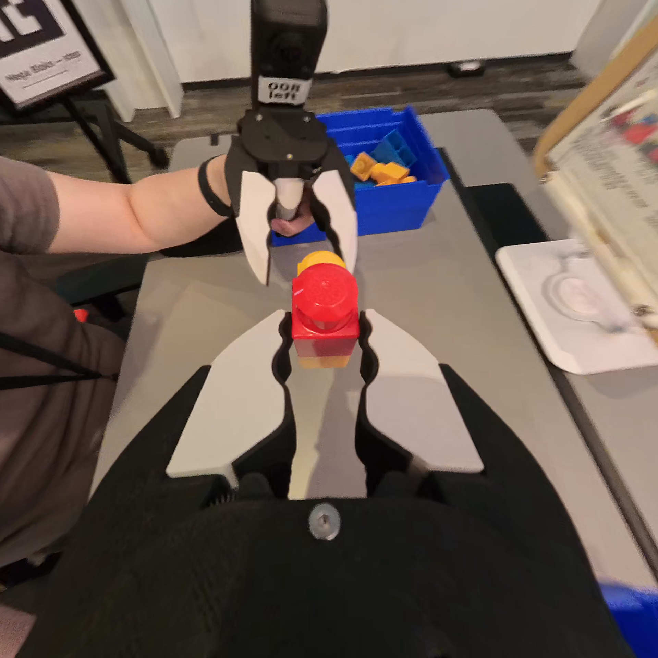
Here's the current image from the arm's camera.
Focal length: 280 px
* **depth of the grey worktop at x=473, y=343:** 39.1 cm.
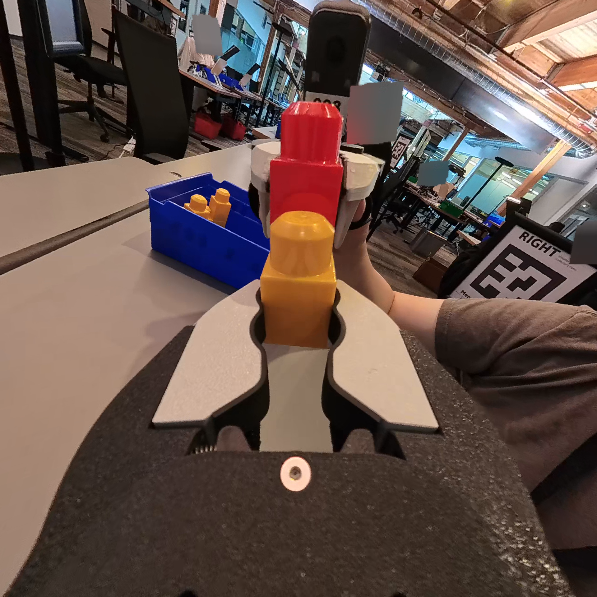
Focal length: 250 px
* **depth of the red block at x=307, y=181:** 11.1 cm.
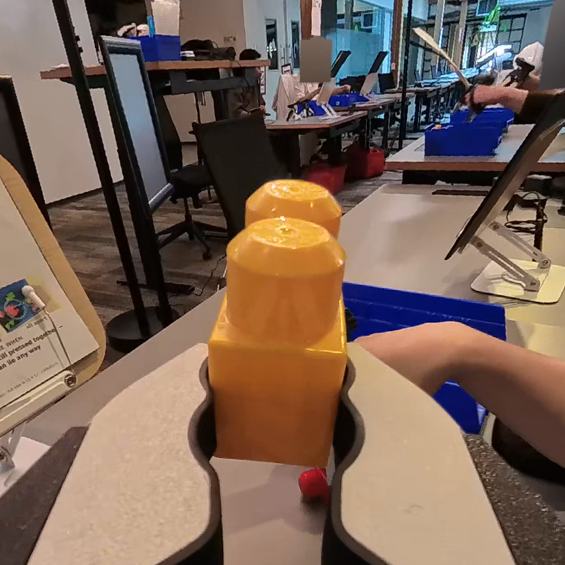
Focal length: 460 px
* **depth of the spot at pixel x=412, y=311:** 66.9 cm.
